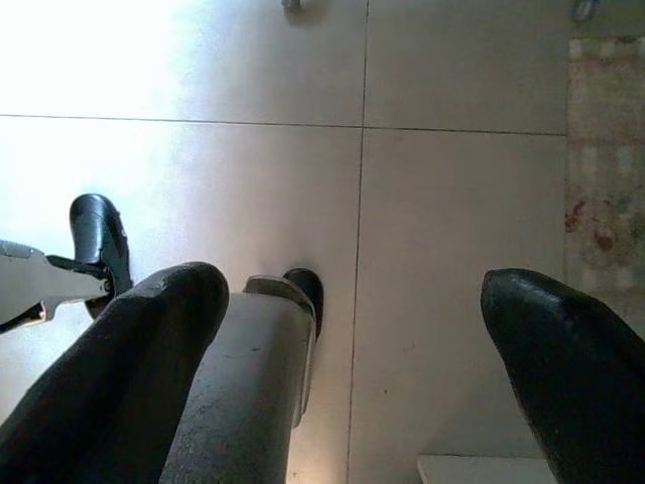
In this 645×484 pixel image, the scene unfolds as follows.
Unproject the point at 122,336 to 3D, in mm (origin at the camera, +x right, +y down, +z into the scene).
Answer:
(-32, 15, 65)

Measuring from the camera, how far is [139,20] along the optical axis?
1.821ft

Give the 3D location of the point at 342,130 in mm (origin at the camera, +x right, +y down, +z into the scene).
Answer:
(28, -150, 559)

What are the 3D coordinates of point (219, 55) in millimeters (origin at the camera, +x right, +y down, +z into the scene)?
(-141, -253, 555)

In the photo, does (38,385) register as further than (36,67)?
No

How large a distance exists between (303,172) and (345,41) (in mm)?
184

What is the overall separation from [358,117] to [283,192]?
0.146 m

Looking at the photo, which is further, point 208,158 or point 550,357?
point 208,158

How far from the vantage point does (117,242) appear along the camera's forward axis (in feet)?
1.880

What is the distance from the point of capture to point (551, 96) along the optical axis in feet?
1.844

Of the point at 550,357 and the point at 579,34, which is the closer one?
the point at 550,357

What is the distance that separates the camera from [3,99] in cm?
57.4

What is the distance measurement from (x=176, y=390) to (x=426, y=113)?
0.545 meters

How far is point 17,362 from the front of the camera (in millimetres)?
613

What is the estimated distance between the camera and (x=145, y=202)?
58.4 centimetres

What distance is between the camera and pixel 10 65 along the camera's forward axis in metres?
0.569

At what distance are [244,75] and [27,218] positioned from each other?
38.2cm

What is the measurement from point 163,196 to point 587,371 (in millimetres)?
588

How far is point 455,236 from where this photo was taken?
57.4 cm

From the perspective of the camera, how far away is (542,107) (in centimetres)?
56.3

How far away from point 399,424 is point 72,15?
2.466 ft
